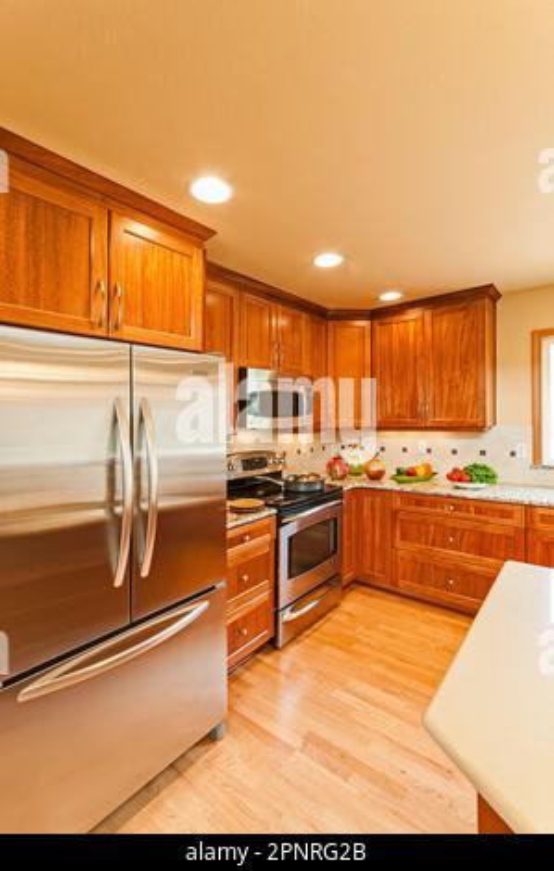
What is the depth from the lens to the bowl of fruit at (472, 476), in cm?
301.8
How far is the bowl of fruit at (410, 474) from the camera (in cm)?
332.8
